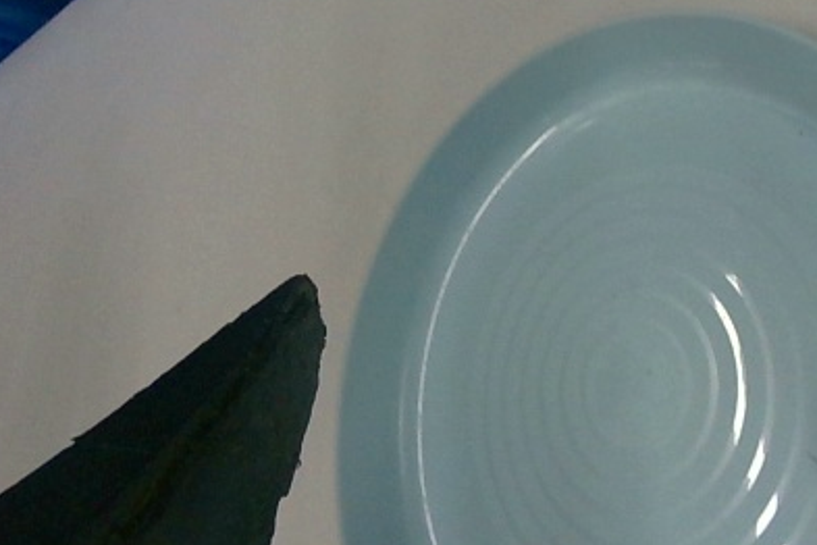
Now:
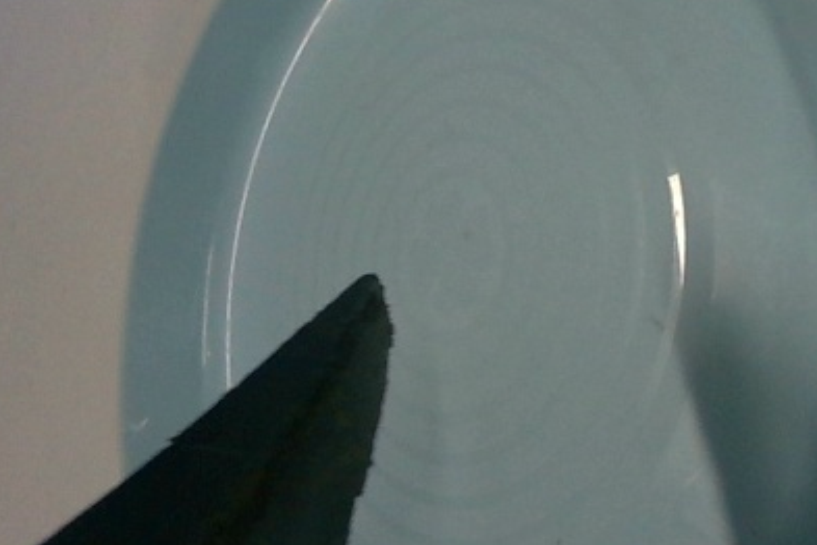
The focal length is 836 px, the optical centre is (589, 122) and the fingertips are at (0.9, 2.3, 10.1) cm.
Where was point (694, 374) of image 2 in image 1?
out of view
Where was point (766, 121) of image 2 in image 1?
out of view
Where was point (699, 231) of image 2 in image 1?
out of view
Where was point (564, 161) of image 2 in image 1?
[735, 321]
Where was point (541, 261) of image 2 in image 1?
[715, 399]
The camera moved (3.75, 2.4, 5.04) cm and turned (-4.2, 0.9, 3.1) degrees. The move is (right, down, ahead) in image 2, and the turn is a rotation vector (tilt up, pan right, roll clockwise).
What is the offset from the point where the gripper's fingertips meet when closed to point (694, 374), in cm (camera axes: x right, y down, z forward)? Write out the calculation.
In image 1: out of view, so can't triangulate
Estimated depth ≈ 12.5 cm
Right of the camera = (x - centre x) × depth / focal length = (694 - 589) × 12.5 / 836 = 1.6 cm
Down from the camera = (y - centre y) × depth / focal length = (374 - 122) × 12.5 / 836 = 3.8 cm
Offset = (right, down, depth) - fingertips = (1.6, 3.8, 12.5) - (0.9, 2.3, 10.1) = (0.7, 1.5, 2.4) cm
Would the fingertips close on that exact spot? no
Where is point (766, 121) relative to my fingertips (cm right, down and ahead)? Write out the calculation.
In image 1: out of view, so can't triangulate
Estimated depth ≈ 12.6 cm
Right of the camera = (x - centre x) × depth / focal length = (766 - 589) × 12.6 / 836 = 2.7 cm
Down from the camera = (y - centre y) × depth / focal length = (121 - 122) × 12.6 / 836 = 0.0 cm
Offset = (right, down, depth) - fingertips = (2.7, 0.0, 12.6) - (0.9, 2.3, 10.1) = (1.8, -2.3, 2.5) cm
Would the fingertips close on that exact spot? no
